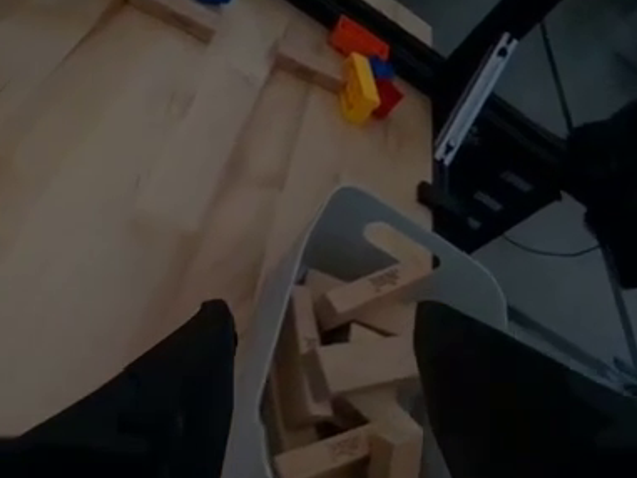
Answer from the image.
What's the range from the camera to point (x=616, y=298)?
About 252.1 cm.
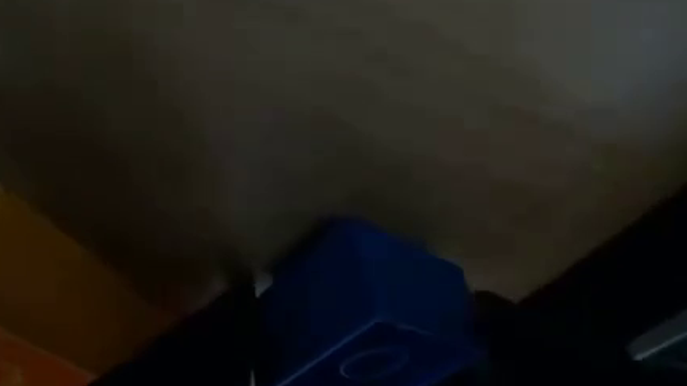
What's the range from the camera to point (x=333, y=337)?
About 8.3 cm.
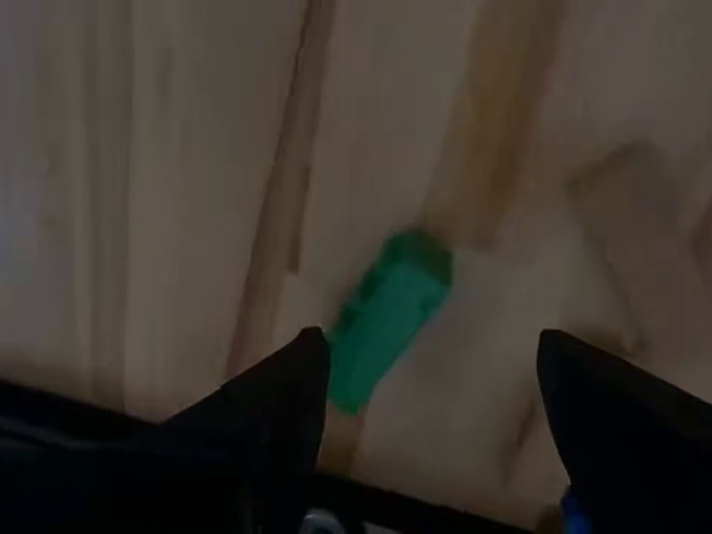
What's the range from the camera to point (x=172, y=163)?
About 18.5 cm.
